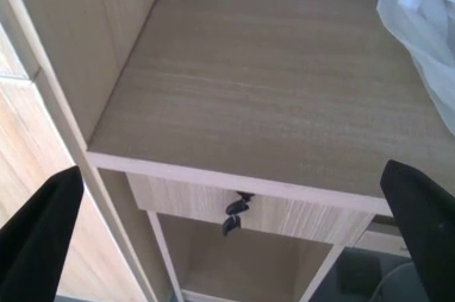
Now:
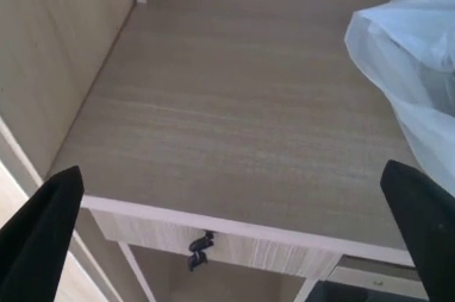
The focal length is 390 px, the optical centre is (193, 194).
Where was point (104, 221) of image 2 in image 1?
[139, 187]
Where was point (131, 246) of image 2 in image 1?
[161, 216]
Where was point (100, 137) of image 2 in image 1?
[139, 105]
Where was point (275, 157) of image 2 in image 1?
[309, 123]
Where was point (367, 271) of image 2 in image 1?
[395, 235]
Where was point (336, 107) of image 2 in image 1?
[366, 77]
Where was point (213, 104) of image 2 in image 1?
[247, 74]
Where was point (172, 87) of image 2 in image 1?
[205, 59]
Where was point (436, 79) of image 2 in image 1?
out of view
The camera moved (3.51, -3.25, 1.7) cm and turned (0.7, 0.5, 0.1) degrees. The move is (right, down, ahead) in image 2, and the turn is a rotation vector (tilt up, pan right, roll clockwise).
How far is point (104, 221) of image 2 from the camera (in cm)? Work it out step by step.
In image 1: (139, 187)
Lens distortion: small
Without the rotation = (139, 187) rotated by (-0.7, -0.5, -0.1) degrees = (136, 192)
Parallax in x = 136 - 104 = 32 px
Pixels from centre = 136 - 193 = -57 px
Depth = (focal length * move right - pixels from centre * move ahead) / parallax = (390 * 3.51 - (-57) * 1.7) / 32 = (1368.9 - (-96.9)) / 32 = 1465.8 / 32 = 45.8 cm
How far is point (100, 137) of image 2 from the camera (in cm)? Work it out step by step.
In image 1: (139, 105)
Lens distortion: small
Without the rotation = (139, 105) rotated by (-0.7, -0.5, -0.1) degrees = (136, 110)
Parallax in x = 136 - 100 = 36 px
Pixels from centre = 136 - 193 = -57 px
Depth = (focal length * move right - pixels from centre * move ahead) / parallax = (390 * 3.51 - (-57) * 1.7) / 36 = (1368.9 - (-96.9)) / 36 = 1465.8 / 36 = 40.7 cm
